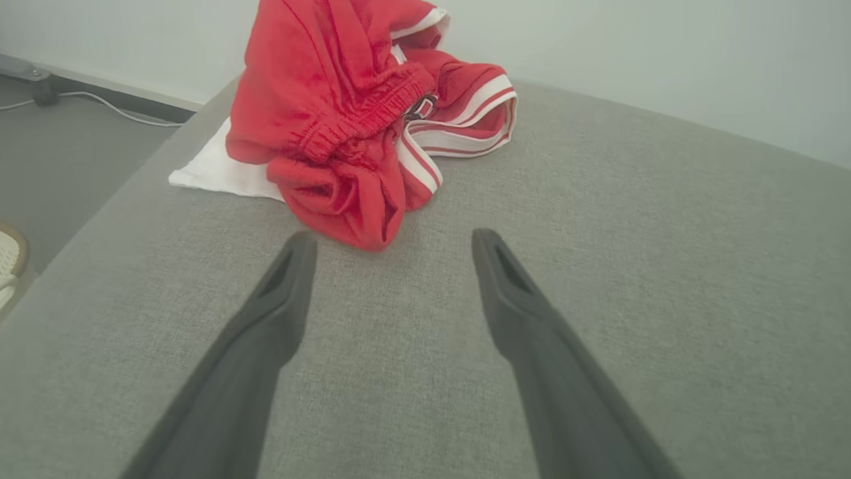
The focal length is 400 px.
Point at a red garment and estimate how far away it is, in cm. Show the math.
Position in the image: (347, 67)
Opposite edges: (257, 14), (440, 175)
Size in pixels = √((440 - 257)² + (175 - 14)²) = 244 px
Physical size ≈ 15.4 cm
Distance = focal length · physical size / size in pixels = 400 · 15.4 / 244 = 25.2 cm
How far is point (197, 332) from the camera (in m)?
0.207
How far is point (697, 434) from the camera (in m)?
0.205
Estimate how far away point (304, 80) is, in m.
0.234
